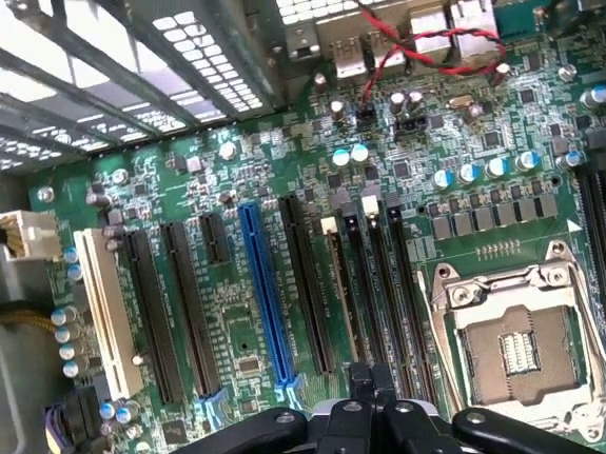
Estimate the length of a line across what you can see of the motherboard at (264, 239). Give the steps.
Real span ≈ 27.1 cm
Endpoints: (61, 243), (601, 235)
Apparent span = √((601 - 61)² + (243 - 235)²) = 540 px
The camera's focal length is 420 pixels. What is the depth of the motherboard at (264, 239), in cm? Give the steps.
Depth = focal length × real span / apparent span = 420 × 27.1 / 540 = 21.1 cm
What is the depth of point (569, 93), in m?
0.199
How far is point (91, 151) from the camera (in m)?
0.206
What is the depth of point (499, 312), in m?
0.196
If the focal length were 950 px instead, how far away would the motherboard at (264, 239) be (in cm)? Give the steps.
Depth = focal length × real span / apparent span = 950 × 27.1 / 540 = 47.7 cm
